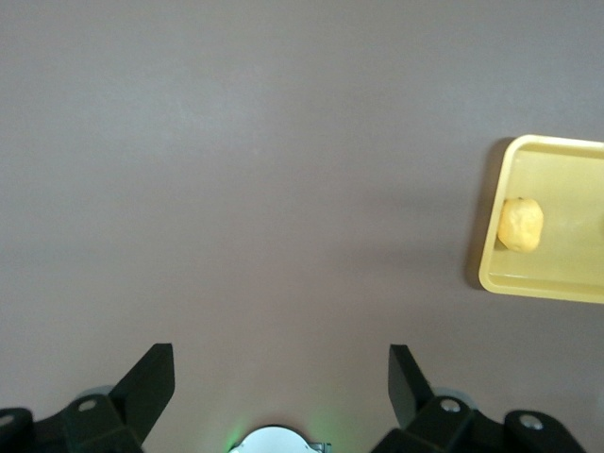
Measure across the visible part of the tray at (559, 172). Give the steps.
Physical size ≈ 26.1 cm
Opposite edges: (540, 296), (556, 138)
Apparent size = √((556 − 540)² + (296 − 138)²) = 159 px
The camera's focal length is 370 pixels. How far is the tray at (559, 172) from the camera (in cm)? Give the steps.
Distance from the camera = focal length × physical size ÷ apparent size = 370 × 26.1 ÷ 159 = 60.7 cm
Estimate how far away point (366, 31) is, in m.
0.548
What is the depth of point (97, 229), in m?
0.622
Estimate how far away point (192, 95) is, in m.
0.572
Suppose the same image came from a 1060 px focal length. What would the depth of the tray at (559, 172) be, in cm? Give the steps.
Distance from the camera = focal length × physical size ÷ apparent size = 1060 × 26.1 ÷ 159 = 174.0 cm
